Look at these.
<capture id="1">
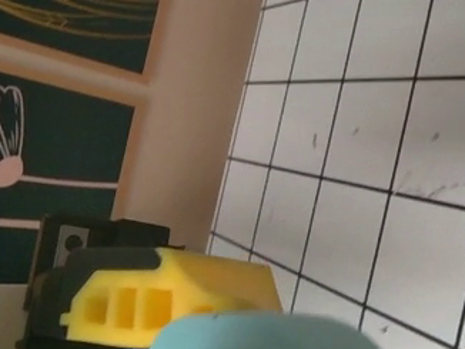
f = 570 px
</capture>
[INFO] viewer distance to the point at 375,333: 459 mm
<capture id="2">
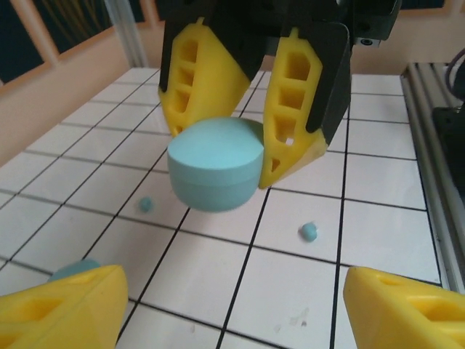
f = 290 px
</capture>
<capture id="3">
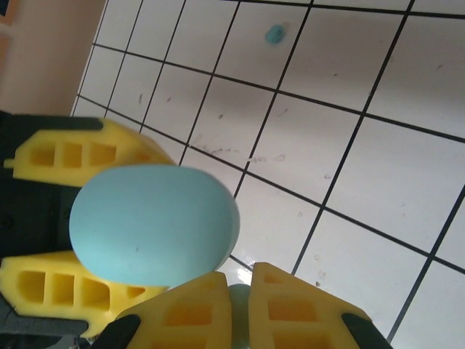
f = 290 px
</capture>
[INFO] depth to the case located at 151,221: 91 mm
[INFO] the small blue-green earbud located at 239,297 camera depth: 76 mm
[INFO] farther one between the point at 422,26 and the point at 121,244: the point at 422,26
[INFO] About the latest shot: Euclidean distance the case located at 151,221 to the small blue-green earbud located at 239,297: 36 mm
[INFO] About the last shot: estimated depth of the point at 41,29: 527 mm
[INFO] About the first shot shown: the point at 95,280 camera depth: 160 mm
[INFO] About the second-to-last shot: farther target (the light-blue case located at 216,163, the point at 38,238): the point at 38,238
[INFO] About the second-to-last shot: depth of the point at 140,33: 813 mm
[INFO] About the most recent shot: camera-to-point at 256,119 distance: 342 mm
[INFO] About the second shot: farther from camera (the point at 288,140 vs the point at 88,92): the point at 88,92
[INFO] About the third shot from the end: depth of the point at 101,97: 742 mm
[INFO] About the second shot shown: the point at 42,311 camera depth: 69 mm
